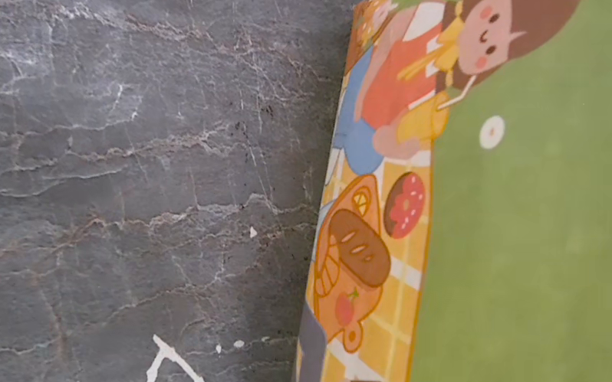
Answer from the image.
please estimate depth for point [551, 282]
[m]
0.094 m
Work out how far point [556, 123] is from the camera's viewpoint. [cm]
10.4 cm
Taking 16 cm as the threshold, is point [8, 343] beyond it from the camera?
No
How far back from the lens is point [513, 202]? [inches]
4.1 in
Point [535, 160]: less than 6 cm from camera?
No
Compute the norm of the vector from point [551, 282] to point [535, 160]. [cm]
2.2 cm
